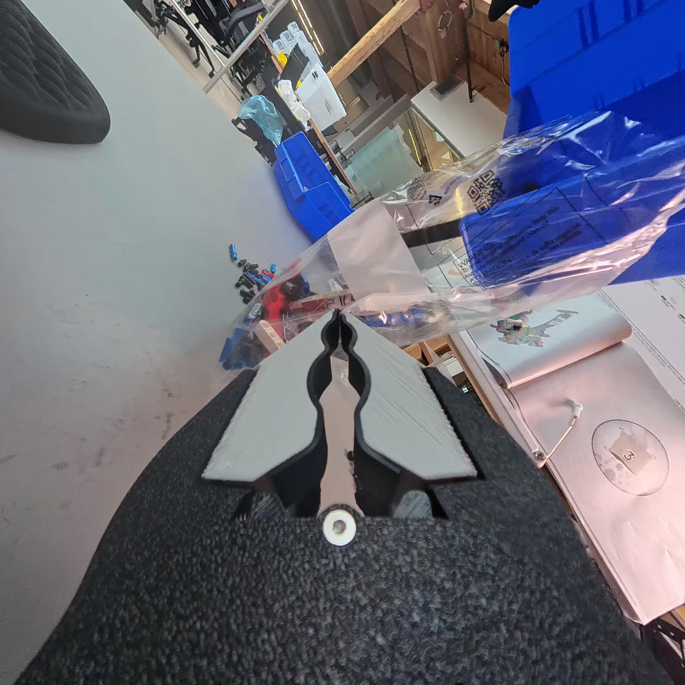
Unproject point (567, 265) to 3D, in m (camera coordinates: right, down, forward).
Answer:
(0.101, -0.034, 0.128)

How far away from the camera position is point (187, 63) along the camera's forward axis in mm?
2846

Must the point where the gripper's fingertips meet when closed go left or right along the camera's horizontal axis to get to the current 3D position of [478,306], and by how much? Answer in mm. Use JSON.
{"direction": "right", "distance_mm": 66}

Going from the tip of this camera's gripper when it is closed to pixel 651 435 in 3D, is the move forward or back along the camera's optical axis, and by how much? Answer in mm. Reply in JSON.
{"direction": "forward", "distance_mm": 199}

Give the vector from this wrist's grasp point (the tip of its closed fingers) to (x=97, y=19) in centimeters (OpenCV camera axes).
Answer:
(-28.3, -36.0, 18.0)

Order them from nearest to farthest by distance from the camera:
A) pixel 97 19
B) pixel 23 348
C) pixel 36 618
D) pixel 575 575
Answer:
pixel 575 575 → pixel 36 618 → pixel 23 348 → pixel 97 19

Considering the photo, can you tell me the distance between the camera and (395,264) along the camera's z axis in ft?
0.486

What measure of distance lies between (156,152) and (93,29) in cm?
16.7

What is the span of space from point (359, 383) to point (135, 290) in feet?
0.557

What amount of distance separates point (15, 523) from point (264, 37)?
19.303ft

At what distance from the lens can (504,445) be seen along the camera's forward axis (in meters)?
0.071

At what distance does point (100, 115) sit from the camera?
0.224m

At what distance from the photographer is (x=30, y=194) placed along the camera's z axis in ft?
0.527

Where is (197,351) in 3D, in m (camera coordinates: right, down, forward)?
(-0.103, 0.006, 0.204)

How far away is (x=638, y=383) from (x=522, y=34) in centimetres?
41.2

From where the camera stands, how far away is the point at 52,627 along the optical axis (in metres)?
0.093

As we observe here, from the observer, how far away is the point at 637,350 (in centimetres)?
40.0

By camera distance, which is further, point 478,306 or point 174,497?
point 478,306

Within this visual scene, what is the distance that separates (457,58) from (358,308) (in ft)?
22.890

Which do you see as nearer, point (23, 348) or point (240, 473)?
point (240, 473)

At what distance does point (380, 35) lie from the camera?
4295 millimetres

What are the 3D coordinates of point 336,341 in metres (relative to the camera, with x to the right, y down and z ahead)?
(-0.003, -0.001, 0.129)

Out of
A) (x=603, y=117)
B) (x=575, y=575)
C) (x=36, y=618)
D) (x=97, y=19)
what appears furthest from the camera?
(x=97, y=19)

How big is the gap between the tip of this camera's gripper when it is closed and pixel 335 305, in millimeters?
8

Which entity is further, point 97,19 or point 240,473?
point 97,19

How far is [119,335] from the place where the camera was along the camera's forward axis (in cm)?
16.2

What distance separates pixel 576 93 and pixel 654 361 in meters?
0.363
